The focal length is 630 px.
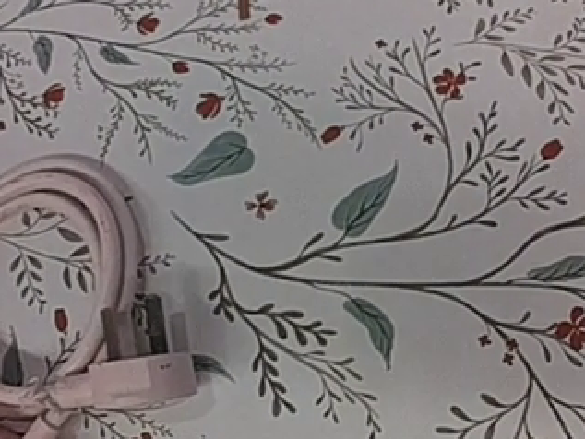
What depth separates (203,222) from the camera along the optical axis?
0.24 meters

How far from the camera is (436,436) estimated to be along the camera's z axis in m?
0.20

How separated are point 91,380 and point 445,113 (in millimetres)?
162

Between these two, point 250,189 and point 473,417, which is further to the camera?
point 250,189

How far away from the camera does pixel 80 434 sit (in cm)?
22.5

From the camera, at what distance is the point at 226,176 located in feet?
0.80

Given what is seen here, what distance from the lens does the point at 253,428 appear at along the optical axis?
0.21 metres

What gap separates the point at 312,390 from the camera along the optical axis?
21.5cm

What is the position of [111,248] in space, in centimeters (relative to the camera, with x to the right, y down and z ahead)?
(-6.7, 1.0, 22.6)

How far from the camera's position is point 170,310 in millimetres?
232

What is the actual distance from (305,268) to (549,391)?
0.320 feet

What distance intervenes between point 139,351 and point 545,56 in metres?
0.19

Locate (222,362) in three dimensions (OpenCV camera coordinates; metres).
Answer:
(-0.026, 0.051, 0.223)

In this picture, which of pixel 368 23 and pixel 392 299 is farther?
pixel 368 23

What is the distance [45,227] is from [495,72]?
0.639 ft

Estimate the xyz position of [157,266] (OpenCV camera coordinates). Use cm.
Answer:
(-5.2, 1.8, 23.8)

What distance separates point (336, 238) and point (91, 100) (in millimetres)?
126

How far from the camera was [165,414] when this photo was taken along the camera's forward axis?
222mm

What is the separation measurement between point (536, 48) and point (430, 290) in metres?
0.11

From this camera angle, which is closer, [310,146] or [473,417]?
[473,417]

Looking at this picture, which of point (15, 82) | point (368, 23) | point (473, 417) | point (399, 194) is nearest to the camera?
point (473, 417)

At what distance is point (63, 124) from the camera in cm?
26.5

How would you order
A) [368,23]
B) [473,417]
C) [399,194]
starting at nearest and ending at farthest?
[473,417] → [399,194] → [368,23]
